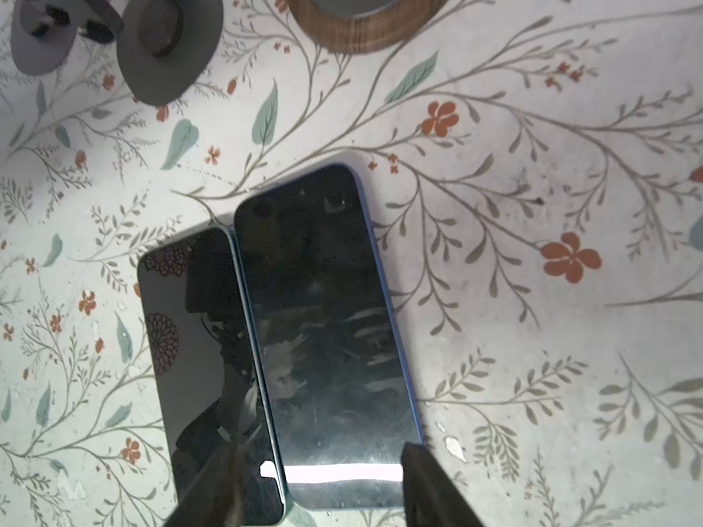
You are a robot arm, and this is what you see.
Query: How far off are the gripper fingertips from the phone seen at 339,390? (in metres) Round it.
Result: Around 0.07 m, I'd say.
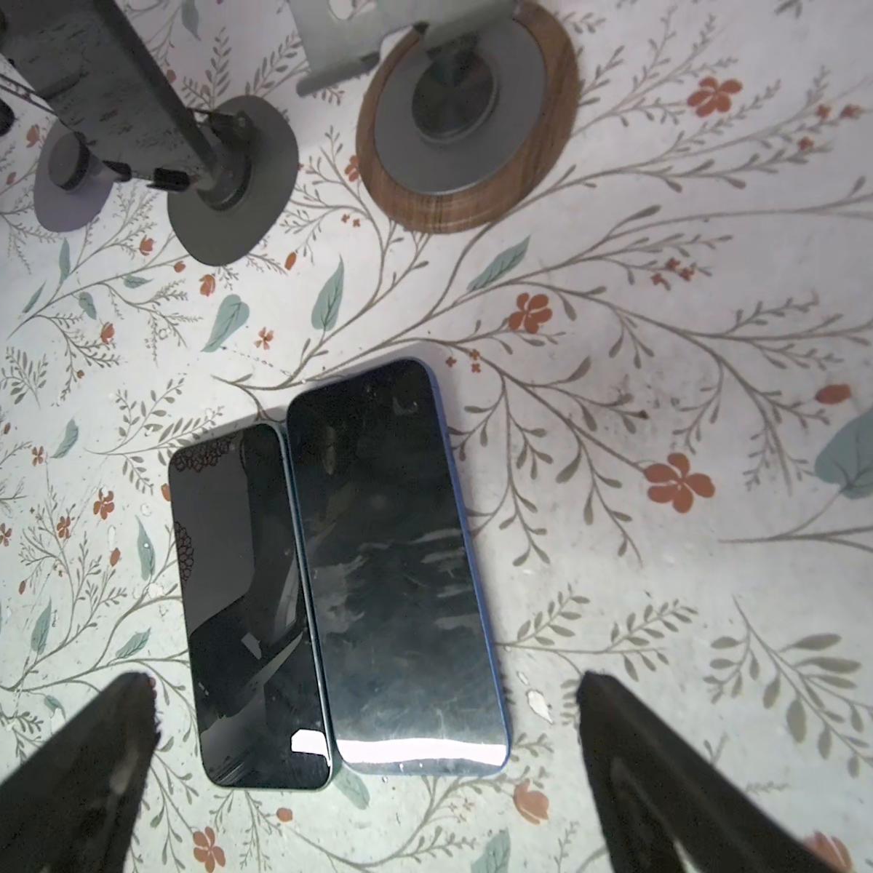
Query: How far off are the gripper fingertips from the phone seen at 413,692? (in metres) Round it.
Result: Around 0.11 m, I'd say.
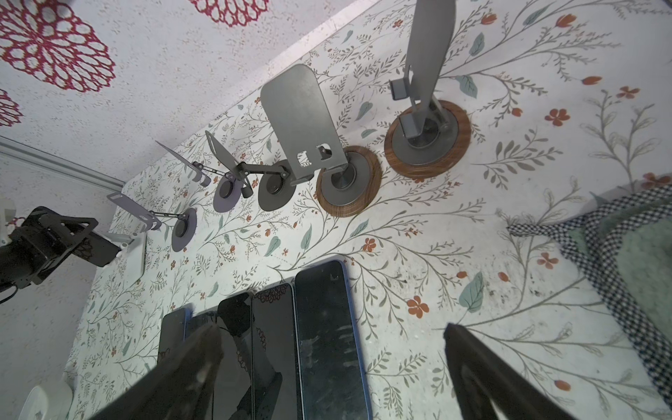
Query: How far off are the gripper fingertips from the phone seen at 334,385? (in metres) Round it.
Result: Around 0.18 m, I'd say.
